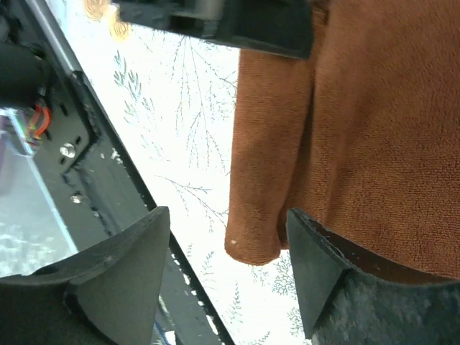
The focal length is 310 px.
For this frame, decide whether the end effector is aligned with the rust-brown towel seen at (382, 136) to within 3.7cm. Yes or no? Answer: No.
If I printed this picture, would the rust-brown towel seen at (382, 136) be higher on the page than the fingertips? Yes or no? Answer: Yes.
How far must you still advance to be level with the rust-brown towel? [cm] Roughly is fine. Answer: 4
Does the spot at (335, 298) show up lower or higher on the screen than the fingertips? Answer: Lower.
